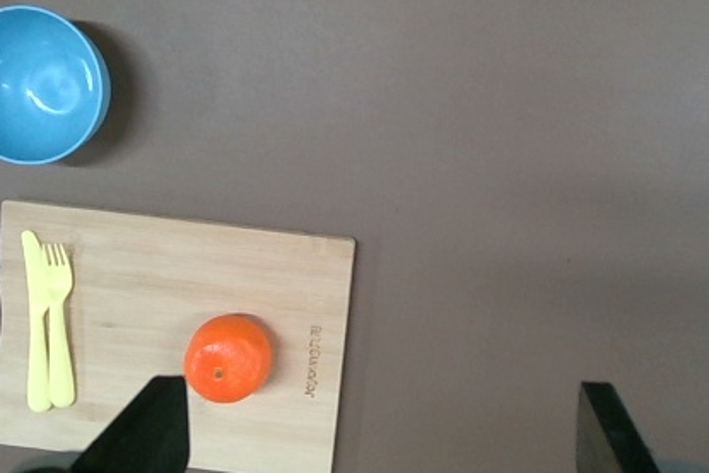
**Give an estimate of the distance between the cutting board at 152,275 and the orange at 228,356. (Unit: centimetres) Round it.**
Estimated: 11cm.

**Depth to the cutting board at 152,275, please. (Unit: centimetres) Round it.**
Roughly 61cm from the viewpoint.

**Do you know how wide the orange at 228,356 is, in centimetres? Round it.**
Approximately 7cm.

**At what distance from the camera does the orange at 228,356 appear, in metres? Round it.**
Maybe 0.57m.

